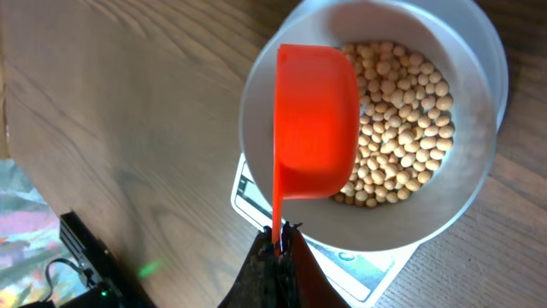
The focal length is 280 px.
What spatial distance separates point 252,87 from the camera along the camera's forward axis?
0.518ft

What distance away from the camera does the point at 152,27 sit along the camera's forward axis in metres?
0.321

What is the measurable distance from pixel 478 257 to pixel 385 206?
8.2cm

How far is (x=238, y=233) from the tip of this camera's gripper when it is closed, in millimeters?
213

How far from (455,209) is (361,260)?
0.111 meters

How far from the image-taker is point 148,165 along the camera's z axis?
0.370 m

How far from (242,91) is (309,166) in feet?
0.610

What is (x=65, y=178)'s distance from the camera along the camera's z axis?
533mm

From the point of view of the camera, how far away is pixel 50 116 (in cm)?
52.3

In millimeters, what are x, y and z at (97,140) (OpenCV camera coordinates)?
(-274, -18, 436)

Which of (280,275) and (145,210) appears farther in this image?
(145,210)

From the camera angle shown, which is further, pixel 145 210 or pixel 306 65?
pixel 145 210

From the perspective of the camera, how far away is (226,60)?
268mm

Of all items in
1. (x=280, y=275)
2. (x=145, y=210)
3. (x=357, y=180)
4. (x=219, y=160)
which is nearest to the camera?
(x=280, y=275)

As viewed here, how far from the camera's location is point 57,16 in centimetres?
44.3

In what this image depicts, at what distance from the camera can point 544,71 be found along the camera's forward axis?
0.491 feet

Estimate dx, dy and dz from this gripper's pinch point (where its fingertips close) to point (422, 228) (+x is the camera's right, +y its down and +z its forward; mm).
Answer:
(68, -1, 28)

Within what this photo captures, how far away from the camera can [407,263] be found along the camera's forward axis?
20.6 cm

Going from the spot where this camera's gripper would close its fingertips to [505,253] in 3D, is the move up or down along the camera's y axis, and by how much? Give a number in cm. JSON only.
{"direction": "down", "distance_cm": 2.9}

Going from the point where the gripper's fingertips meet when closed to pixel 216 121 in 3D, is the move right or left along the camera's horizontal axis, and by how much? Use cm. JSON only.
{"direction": "left", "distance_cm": 5.6}

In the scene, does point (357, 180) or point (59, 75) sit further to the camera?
point (59, 75)

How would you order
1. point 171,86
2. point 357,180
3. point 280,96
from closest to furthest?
point 280,96 < point 357,180 < point 171,86

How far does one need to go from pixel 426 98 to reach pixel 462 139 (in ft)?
0.089

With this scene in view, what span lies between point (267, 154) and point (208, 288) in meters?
0.247

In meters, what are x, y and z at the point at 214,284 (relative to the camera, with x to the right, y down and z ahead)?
(-0.068, 0.160, 0.334)

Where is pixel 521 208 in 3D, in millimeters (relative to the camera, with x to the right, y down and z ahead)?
(150, 33, 164)

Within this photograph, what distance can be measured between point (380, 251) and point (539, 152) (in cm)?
11.4
